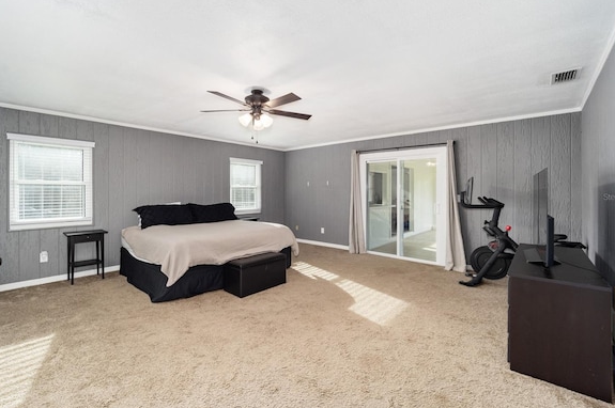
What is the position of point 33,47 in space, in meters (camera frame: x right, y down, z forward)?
(-2.22, -1.27, 2.36)

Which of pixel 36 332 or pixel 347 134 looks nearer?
pixel 36 332

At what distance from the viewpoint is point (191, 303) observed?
347 cm

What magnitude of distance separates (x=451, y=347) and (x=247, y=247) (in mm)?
2632

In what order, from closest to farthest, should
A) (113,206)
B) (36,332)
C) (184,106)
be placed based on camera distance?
(36,332), (184,106), (113,206)

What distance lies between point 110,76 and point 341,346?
338 centimetres

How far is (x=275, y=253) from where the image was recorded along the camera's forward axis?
4.27 meters

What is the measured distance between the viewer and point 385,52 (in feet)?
8.19

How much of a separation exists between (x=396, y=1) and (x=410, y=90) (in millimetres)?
1676

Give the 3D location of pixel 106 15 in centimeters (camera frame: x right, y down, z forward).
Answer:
(-133, -125, 194)

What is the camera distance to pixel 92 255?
457cm

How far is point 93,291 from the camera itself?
3.88m

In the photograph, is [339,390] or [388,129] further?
[388,129]

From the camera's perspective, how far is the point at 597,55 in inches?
102

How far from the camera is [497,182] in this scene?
15.8 ft

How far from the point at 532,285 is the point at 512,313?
0.24m

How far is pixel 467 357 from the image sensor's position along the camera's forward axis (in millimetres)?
2454

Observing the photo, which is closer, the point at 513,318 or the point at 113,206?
the point at 513,318

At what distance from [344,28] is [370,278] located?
344 centimetres

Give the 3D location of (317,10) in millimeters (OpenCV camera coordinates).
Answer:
(59, -1242, 1911)

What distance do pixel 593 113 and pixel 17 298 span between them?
685 cm

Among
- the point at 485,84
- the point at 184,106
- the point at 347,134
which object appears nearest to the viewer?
the point at 485,84

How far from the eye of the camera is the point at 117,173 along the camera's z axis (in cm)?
485
